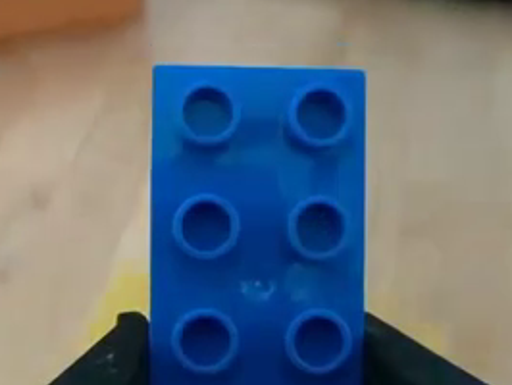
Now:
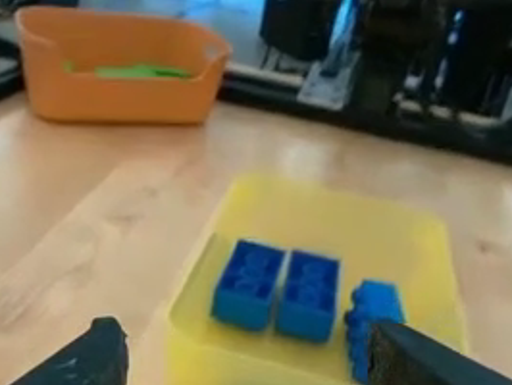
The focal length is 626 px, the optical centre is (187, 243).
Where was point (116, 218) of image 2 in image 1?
out of view
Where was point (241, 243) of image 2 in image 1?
hidden
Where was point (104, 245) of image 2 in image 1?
out of view
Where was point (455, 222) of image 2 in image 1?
[499, 182]
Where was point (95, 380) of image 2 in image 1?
on the gripper
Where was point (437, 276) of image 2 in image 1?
out of view
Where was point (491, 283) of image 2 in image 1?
out of view
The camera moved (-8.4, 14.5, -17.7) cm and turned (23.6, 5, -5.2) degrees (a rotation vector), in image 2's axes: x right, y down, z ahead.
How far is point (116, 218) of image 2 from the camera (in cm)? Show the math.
Same point in image 1: out of view, so can't triangulate
Depth by eye ≈ 45.5 cm
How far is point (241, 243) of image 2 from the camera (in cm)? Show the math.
Same point in image 1: hidden, so can't triangulate
Depth by eye ≈ 38.1 cm
